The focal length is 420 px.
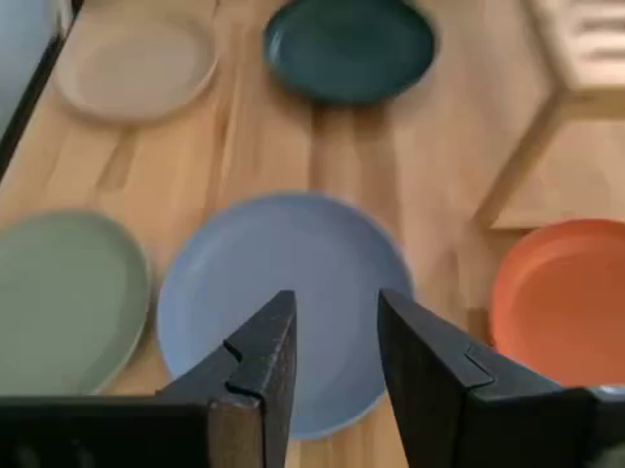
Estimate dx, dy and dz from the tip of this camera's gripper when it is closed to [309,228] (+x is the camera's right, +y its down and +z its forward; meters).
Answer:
(-0.010, -0.024, 0.277)

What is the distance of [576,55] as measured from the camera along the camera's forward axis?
0.249 metres

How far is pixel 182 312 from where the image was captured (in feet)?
1.118

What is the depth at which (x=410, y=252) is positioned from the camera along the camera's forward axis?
1.236 feet

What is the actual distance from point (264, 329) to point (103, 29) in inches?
23.78

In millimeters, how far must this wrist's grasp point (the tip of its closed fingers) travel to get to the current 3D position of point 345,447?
236

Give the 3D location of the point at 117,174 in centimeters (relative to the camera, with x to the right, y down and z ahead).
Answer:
(-19.9, -6.1, 42.3)

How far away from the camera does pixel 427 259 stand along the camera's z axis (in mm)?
374

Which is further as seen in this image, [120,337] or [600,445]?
[120,337]

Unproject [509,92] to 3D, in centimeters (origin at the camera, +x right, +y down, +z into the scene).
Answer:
(21.7, -15.5, 46.8)

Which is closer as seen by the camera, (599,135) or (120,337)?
(120,337)

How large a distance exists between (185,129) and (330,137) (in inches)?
6.17

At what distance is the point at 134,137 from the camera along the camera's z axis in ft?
1.468

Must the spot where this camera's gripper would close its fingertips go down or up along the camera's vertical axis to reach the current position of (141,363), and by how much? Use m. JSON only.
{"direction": "down", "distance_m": 0.085}

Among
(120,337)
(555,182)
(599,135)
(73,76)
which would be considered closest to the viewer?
(120,337)

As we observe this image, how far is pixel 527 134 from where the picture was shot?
0.291 m

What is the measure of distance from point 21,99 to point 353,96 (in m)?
0.387

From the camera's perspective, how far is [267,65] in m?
0.497

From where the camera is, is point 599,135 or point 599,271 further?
point 599,135

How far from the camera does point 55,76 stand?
48.8 cm

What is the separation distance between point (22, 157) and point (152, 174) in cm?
15.1

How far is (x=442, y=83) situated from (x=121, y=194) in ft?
1.198

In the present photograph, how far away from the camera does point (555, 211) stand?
0.388 m

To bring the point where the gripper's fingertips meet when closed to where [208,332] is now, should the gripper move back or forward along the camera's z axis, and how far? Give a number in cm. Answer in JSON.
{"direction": "forward", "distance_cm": 22.9}

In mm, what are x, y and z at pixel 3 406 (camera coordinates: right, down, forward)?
(-25, 14, 33)

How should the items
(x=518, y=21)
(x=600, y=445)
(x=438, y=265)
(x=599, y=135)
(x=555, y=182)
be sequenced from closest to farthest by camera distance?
(x=600, y=445) < (x=438, y=265) < (x=555, y=182) < (x=599, y=135) < (x=518, y=21)

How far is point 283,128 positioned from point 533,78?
28.7 centimetres
